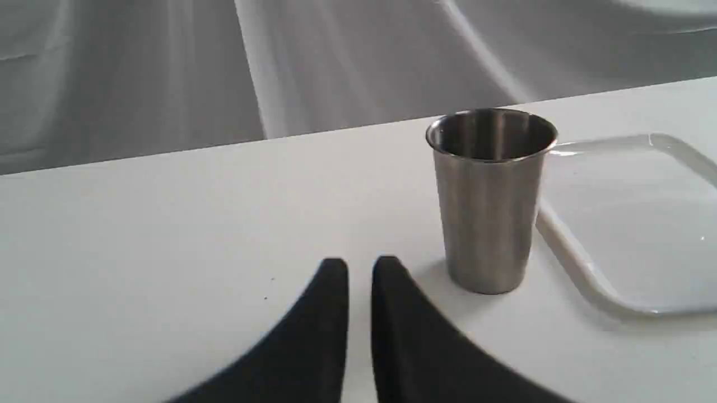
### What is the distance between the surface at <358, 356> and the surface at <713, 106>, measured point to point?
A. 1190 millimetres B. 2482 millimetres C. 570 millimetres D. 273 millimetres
C

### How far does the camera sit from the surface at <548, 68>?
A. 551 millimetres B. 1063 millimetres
B

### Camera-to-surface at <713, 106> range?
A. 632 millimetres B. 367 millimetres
A

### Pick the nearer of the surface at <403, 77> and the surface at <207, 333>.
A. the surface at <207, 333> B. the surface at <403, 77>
A

